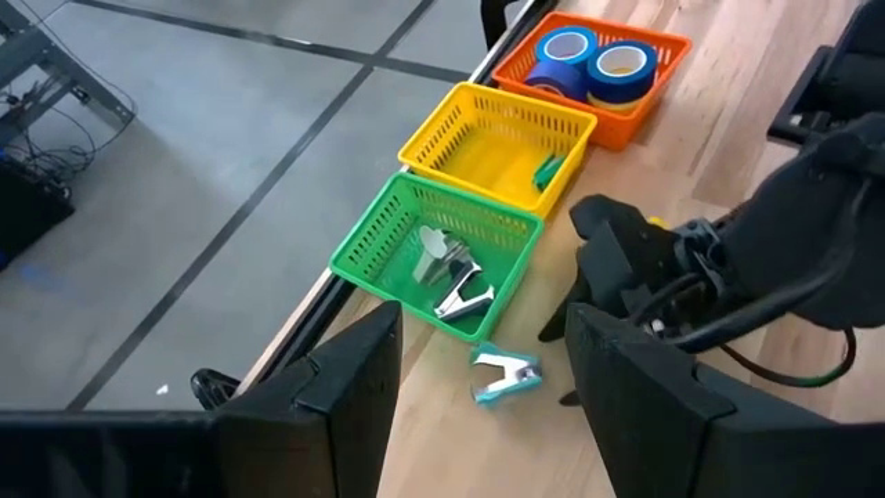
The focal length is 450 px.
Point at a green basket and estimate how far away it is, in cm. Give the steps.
Position in the image: (376, 256)
Edge pixels: (406, 306), (466, 192)
Span in the image = √((466 − 406)² + (306 − 192)²) = 129 px
Actual span ≈ 11.5 cm
Depth = focal length × actual span ÷ span in the image = 450 × 11.5 ÷ 129 = 40.1 cm
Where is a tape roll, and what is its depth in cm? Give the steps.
Position in the image: (622, 62)
Edge pixels: (588, 71), (654, 71)
Span in the image = 654 − 588 = 66 px
Actual span ≈ 5.9 cm
Depth = focal length × actual span ÷ span in the image = 450 × 5.9 ÷ 66 = 40.2 cm
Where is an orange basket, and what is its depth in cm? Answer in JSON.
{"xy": [618, 125], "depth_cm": 39.8}
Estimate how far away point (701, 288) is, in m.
0.23
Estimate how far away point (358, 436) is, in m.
0.07
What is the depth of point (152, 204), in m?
2.02
